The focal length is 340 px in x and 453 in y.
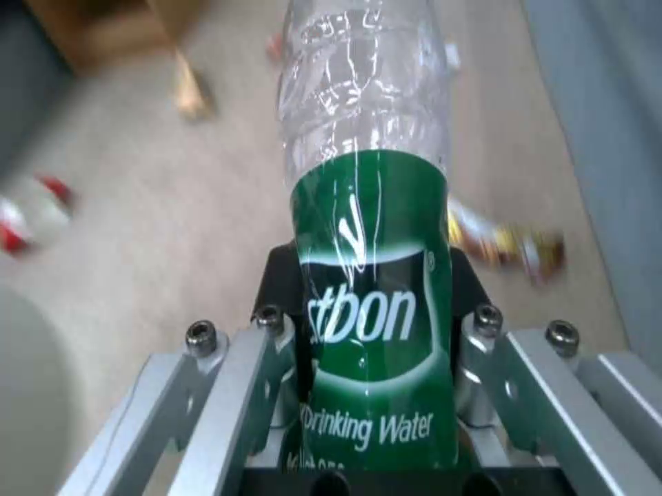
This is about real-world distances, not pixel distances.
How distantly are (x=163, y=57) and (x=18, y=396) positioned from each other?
0.801 metres

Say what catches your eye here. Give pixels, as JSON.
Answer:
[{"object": "bottle", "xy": [369, 228]}]

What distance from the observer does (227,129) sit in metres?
0.778

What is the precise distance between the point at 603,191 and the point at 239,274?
512 millimetres

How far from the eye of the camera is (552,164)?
0.513 metres

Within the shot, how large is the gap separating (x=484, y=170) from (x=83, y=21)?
132.5 cm

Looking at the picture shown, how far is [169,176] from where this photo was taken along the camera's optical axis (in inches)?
29.57

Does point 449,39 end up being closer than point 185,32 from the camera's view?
Yes

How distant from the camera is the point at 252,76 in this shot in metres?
0.863

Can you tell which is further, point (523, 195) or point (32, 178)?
point (32, 178)

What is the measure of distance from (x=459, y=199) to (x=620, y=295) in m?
0.219

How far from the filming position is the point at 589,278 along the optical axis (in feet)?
1.366

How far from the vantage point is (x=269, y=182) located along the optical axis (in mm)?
652

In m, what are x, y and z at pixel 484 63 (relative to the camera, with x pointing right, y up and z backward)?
(0.309, 0.280, -0.665)

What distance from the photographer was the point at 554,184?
19.48 inches

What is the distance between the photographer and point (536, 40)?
62.4 cm

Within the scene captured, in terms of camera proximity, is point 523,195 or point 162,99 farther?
point 162,99

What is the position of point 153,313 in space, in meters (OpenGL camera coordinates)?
(-0.299, -0.081, -0.567)
